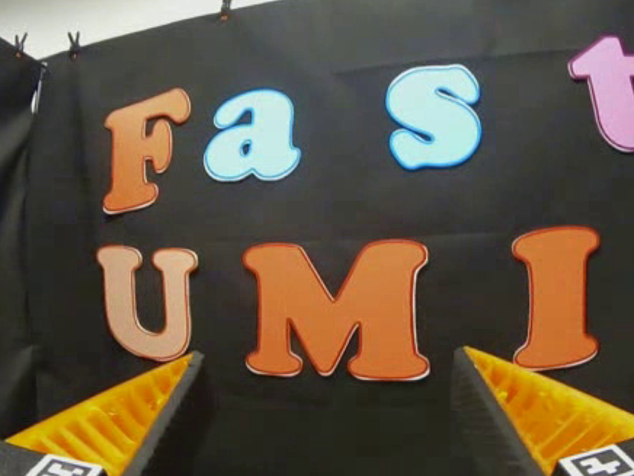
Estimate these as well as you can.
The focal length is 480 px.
The camera is separated from the spot at (275, 42) by 37.7 inches.
The camera is separated from the spot at (63, 267) by 40.4 inches.
The camera is separated from the spot at (628, 408) by 25.4 inches.
The camera is separated from the spot at (553, 339) by 27.7 inches.
The camera is separated from the spot at (361, 104) by 34.0 inches.
The camera is separated from the spot at (407, 123) by 32.7 inches.
Along the camera's viewing axis, the spot at (69, 191) is 41.8 inches out.
The segment joining the spot at (628, 408) and the spot at (553, 339) has a length of 8.7 inches.
